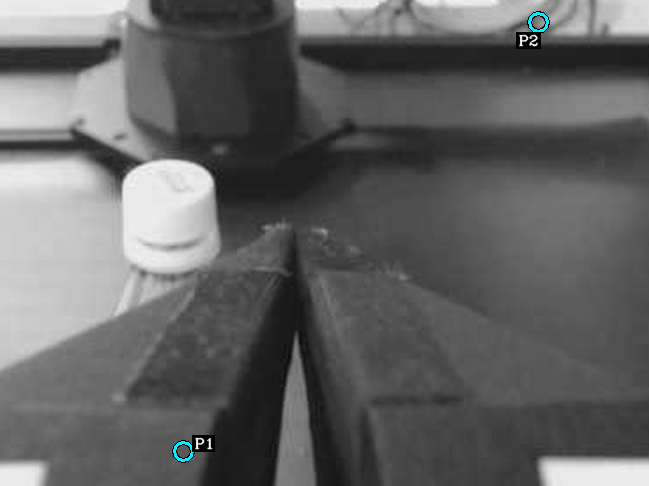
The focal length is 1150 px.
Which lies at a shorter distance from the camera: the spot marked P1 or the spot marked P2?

The spot marked P1.

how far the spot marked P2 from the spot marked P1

About 107.4cm.

